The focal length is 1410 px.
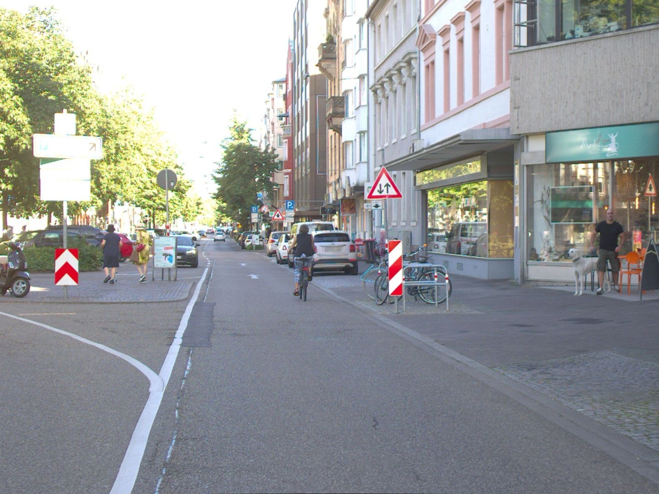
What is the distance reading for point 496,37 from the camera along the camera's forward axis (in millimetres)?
39538

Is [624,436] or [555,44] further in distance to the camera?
[555,44]

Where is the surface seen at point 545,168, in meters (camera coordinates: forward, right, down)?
(33.97, 5.19, -1.87)

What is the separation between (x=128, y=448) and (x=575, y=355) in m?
8.35

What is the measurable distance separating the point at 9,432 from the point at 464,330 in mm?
11141

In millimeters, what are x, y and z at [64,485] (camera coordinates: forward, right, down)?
(8273, -1555, 1388)

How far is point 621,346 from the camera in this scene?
1754 centimetres

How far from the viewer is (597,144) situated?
31459mm

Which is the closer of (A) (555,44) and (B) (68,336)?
(B) (68,336)

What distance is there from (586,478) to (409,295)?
22.9 metres

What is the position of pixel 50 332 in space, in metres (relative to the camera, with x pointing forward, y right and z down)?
(19.80, -3.92, 1.20)

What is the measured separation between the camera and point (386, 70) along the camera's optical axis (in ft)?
221

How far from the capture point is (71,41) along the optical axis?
62404 mm

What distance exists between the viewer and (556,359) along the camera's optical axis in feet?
53.5

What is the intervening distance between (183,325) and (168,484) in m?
12.8

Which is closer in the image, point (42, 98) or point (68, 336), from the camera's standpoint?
point (68, 336)

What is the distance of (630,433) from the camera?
10396mm

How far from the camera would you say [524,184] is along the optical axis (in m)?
38.8

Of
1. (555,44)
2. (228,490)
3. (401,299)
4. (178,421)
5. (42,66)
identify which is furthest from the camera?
(42,66)

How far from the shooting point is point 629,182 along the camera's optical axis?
111 feet

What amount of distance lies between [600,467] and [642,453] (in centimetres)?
68

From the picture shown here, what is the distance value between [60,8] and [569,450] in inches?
2129

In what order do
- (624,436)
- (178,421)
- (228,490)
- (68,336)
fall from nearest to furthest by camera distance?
(228,490), (624,436), (178,421), (68,336)
